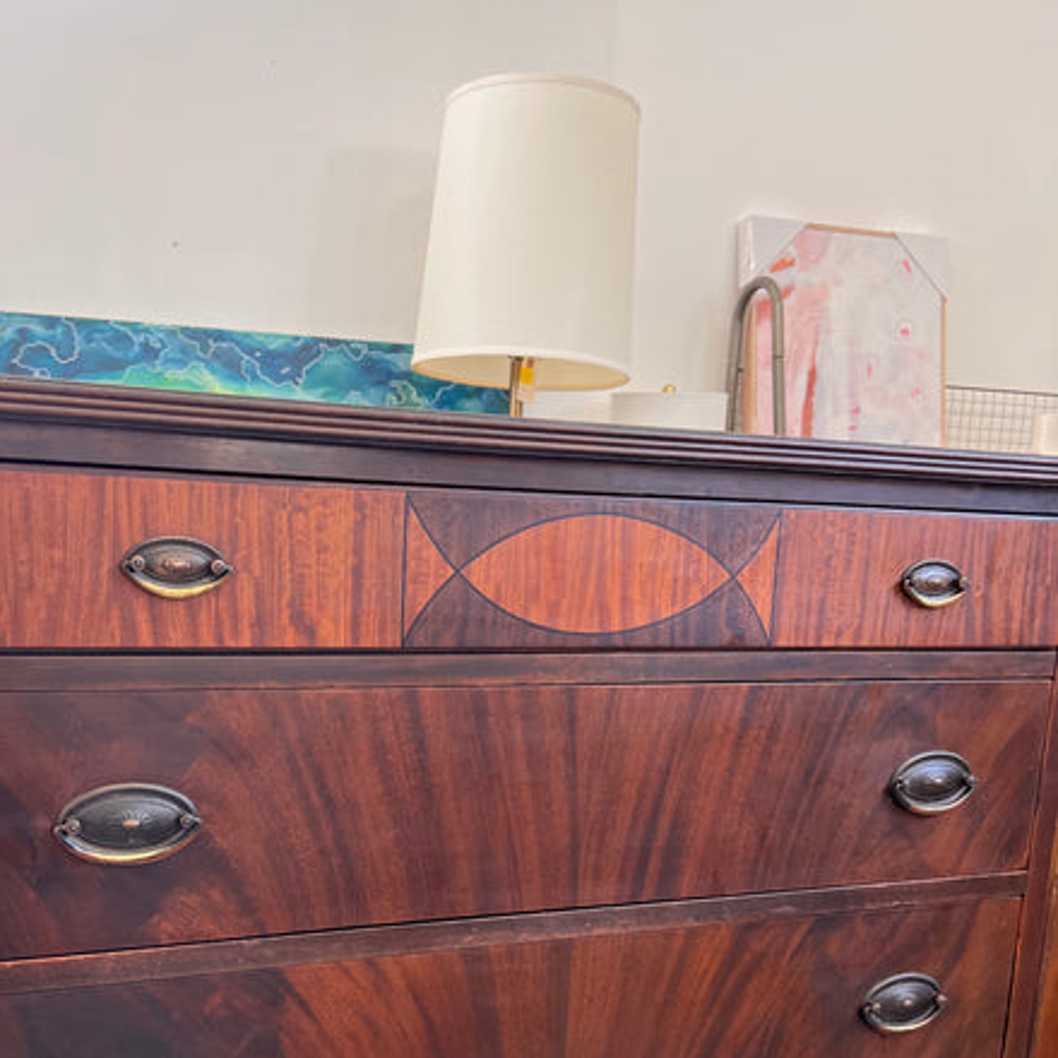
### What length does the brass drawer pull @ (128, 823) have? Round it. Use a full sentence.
The length of the brass drawer pull @ (128, 823) is about 0.1 metres.

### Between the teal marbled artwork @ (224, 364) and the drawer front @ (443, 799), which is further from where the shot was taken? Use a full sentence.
Of the pair the drawer front @ (443, 799) and the teal marbled artwork @ (224, 364), the one farther out is the teal marbled artwork.

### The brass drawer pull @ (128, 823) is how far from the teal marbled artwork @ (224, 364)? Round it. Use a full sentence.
The brass drawer pull @ (128, 823) lies at a distance from the teal marbled artwork @ (224, 364) of about 1.0 metres.

